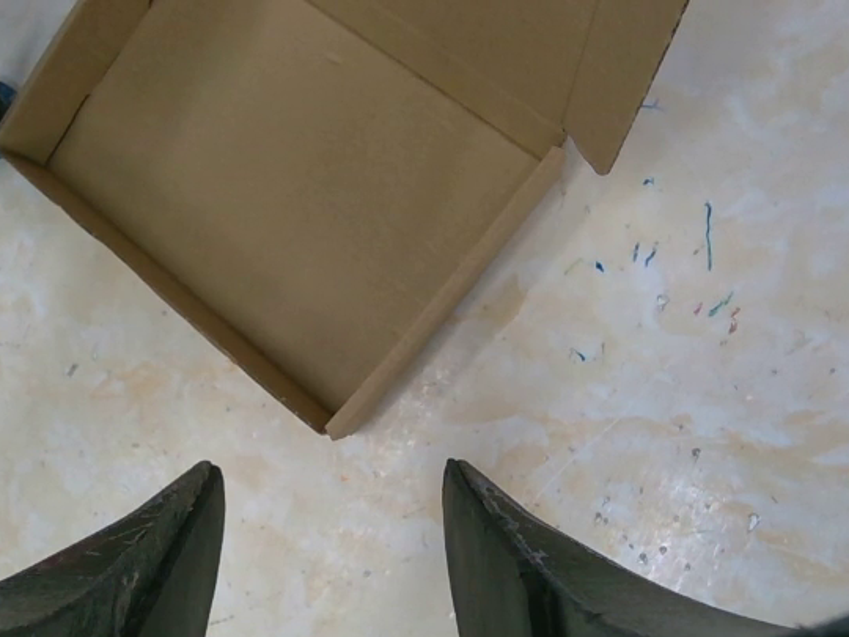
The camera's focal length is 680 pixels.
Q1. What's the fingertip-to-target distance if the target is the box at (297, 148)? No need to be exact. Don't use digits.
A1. One hundred eighty-four millimetres

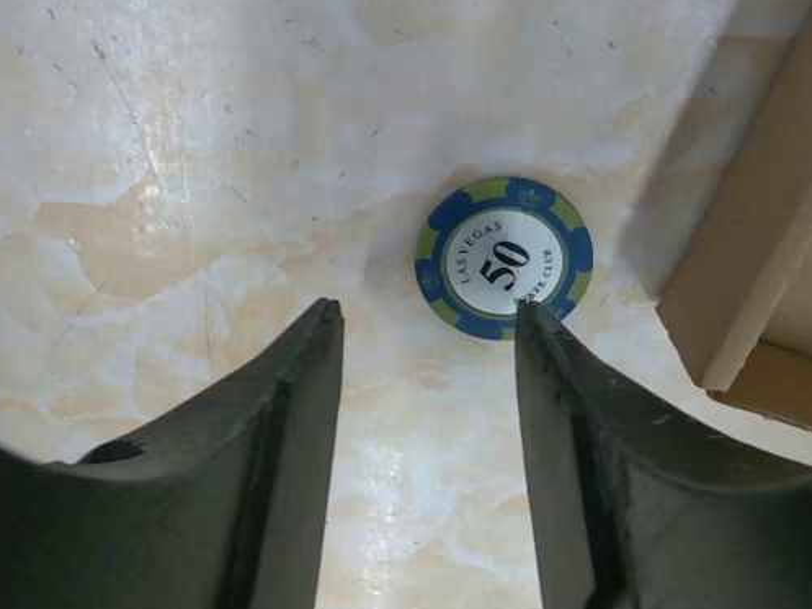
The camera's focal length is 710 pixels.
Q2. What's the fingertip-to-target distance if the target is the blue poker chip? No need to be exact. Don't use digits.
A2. Twenty-four millimetres

